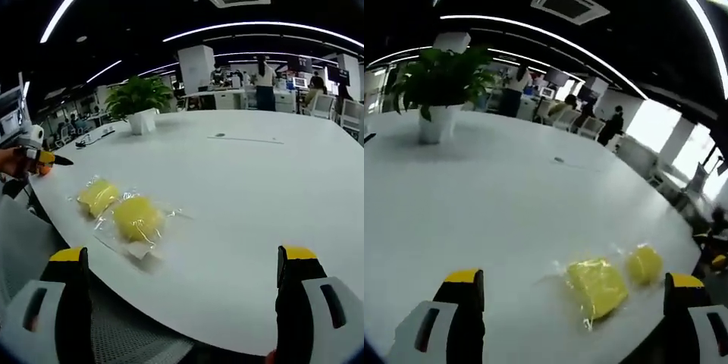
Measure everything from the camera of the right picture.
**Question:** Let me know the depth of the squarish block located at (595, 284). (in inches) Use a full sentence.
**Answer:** The squarish block located at (595, 284) is at a depth of 7.0 inches.

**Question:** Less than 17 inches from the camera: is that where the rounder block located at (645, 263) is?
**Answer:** Yes.

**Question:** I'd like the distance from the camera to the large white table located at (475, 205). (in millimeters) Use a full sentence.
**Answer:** From where the picture was taken, the large white table located at (475, 205) is about 286 millimeters away.

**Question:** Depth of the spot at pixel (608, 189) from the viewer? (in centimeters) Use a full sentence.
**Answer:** Looking through the camera, the spot at pixel (608, 189) is about 56.1 centimeters away.

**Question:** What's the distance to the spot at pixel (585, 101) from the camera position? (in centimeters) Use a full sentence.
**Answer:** Relative to the camera, the spot at pixel (585, 101) sits at a depth of 333.8 centimeters.

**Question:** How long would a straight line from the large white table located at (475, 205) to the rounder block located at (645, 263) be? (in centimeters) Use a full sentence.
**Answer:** As the crow flies, the large white table located at (475, 205) to the rounder block located at (645, 263) is 34.7 centimeters.

